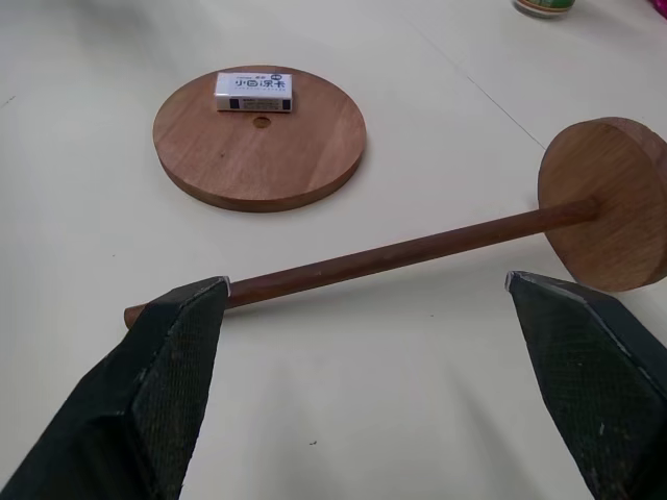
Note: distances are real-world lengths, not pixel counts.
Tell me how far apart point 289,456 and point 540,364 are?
12.5cm

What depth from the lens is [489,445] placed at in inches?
7.39

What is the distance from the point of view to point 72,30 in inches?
13.87

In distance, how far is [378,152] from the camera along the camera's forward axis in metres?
0.29

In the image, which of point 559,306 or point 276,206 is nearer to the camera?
point 559,306

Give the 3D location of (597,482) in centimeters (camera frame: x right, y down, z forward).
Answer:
(4.5, 3.9, 6.9)

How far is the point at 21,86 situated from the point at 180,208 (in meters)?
0.18

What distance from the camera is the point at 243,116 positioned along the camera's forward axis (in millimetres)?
282

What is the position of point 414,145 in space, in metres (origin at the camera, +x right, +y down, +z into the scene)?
(0.062, -0.077, 0.300)

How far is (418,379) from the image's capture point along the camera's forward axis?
0.20 metres

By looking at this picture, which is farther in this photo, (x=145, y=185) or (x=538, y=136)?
(x=538, y=136)

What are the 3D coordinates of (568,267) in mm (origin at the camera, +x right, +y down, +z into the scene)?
(141, 10, 241)

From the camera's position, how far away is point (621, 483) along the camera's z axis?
63mm

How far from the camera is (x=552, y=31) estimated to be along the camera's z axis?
0.43 meters

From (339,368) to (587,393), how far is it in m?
0.14

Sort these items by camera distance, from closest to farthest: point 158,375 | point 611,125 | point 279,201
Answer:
1. point 158,375
2. point 611,125
3. point 279,201

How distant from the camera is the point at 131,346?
0.07 meters

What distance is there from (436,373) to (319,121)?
18.2 cm

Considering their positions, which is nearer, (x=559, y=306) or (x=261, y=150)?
(x=559, y=306)

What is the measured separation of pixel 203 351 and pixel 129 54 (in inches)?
13.57

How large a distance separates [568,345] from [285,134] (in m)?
0.23

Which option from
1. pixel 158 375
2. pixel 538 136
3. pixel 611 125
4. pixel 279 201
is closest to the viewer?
pixel 158 375

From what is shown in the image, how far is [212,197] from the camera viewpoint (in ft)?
0.79
